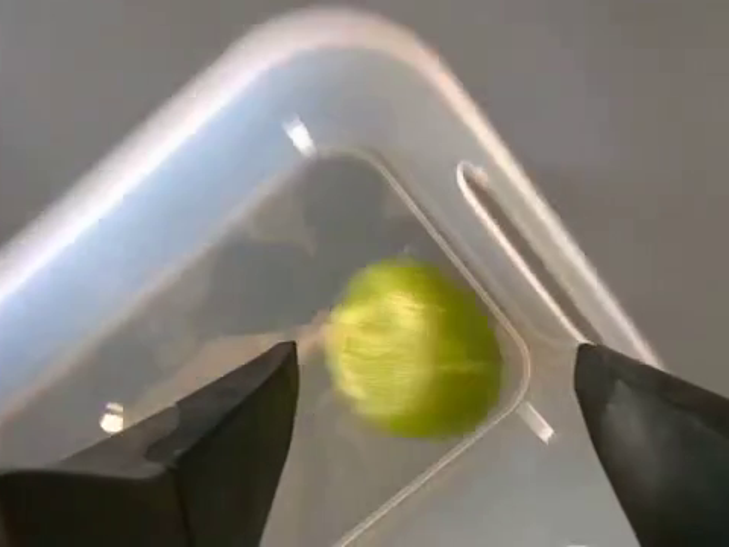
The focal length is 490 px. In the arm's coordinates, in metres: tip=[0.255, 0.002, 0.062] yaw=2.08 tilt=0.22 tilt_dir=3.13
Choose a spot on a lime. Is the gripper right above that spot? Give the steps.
Lime: at (413, 348)
Spot straight below the gripper: (415, 323)
Offset right in the picture: about -0.001 m
Offset up in the picture: about -0.008 m
Picture right, in the arm's axes = (cos(yaw), sin(yaw)) = (cos(2.08), sin(2.08)) = (-0.487, 0.873)
Picture up, in the arm's axes = (-sin(yaw), cos(yaw)) = (-0.873, -0.487)
Move = offset right * picture right + offset up * picture up = -0.001 * (-0.487, 0.873) + (-0.008) * (-0.873, -0.487) = (0.007, 0.003) m
Goal = tip + move = (0.255, 0.002) + (0.007, 0.003) = (0.262, 0.005) m
Length of the move = sqrt(0.007^2 + 0.003^2) = 0.008 m
Lined up (within 0.02 m)? 0.008 < 0.02, so yes
